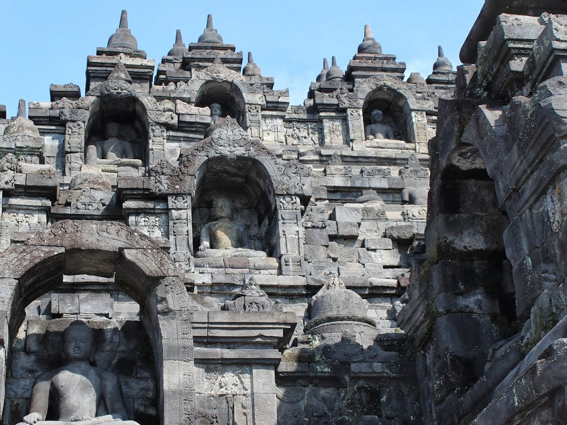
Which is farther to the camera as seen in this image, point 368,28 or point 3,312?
point 368,28

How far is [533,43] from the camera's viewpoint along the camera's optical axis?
10.5m

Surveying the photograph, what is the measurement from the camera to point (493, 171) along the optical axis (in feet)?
33.3

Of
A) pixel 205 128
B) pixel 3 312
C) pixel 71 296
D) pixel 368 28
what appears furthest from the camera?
pixel 368 28

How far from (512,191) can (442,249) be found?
5.18ft

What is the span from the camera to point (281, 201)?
18.4 meters

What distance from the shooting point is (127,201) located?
60.8 ft

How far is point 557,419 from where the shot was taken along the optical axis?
23.9 ft

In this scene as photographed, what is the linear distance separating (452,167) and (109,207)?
29.9 feet

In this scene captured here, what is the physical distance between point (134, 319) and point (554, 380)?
6527 millimetres

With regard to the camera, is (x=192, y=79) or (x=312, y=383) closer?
(x=312, y=383)

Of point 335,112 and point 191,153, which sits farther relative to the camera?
point 335,112

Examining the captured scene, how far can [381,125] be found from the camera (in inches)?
1105

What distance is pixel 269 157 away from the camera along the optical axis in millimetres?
18765

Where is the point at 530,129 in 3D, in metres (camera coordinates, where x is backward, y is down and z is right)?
(-9.30, -0.72, 2.15)

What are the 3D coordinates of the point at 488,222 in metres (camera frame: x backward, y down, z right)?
(-11.38, 0.11, 2.19)

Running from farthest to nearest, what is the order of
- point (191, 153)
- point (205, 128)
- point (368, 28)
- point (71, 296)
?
point (368, 28)
point (205, 128)
point (191, 153)
point (71, 296)

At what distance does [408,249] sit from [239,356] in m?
9.02

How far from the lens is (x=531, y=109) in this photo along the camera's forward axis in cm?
931

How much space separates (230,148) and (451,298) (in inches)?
334

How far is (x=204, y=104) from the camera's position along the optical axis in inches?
1088

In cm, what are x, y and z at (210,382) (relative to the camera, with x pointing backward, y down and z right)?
(-1121, 182, -78)

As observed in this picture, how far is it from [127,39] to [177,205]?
11.4 metres
